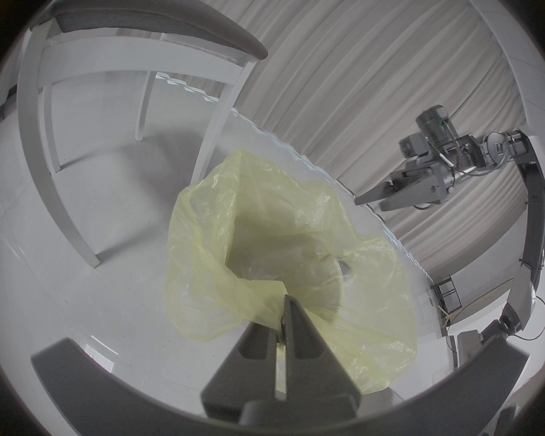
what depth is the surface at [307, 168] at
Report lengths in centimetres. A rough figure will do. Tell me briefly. The depth of the surface at [307, 168] is 128 centimetres.
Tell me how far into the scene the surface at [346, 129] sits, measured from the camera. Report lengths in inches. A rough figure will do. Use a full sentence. The camera is separated from the surface at [346, 129] by 43 inches.
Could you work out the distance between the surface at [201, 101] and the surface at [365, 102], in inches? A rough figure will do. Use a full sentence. The vector from the surface at [201, 101] to the surface at [365, 102] has a length of 51 inches.
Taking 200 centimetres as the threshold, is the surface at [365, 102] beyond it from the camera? no
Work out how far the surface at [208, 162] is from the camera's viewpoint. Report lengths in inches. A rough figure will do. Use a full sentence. In this image, the depth of the surface at [208, 162] is roughly 15 inches.
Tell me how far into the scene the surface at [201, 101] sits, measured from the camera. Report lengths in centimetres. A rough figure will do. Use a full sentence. The surface at [201, 101] appears at a camera distance of 101 centimetres.
